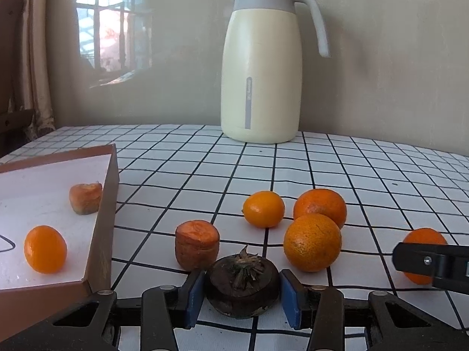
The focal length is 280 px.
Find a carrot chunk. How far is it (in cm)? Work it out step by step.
Pixel: (197, 244)
Opposite edges: (175, 245), (219, 245)
Span in pixels = 219 - 175 = 44 px
Physical span ~ 2.9 cm
Depth = focal length * physical span / span in pixels = 280 * 2.9 / 44 = 18.5 cm
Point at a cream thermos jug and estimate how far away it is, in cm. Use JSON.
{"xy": [262, 61], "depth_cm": 36.7}
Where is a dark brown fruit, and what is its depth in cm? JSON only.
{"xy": [243, 289], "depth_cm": 13.1}
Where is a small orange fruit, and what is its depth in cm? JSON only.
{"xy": [45, 249], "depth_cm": 15.4}
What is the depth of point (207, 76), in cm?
51.6
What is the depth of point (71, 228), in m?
0.216
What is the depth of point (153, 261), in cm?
19.2
